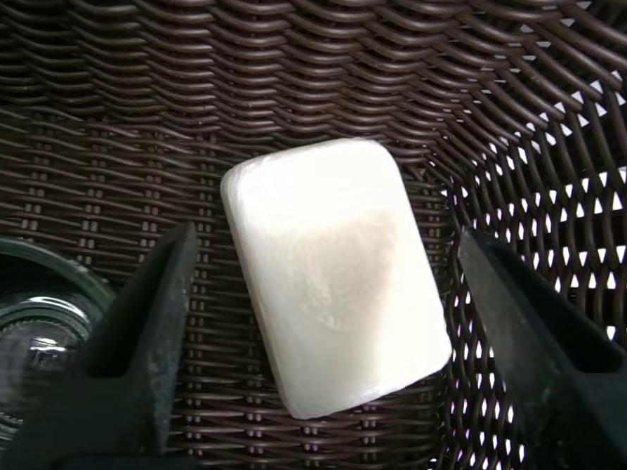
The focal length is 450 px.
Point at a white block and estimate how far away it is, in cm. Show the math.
Position in the image: (334, 278)
Edge pixels: (299, 147), (375, 399)
Size in pixels = sqrt((375 - 299)**2 + (399 - 147)**2) = 263 px
Actual size ~ 9.1 cm
Depth = focal length * actual size / size in pixels = 450 * 9.1 / 263 = 15.6 cm
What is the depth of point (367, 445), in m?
0.18
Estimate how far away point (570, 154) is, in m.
0.15
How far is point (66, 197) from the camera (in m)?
0.17
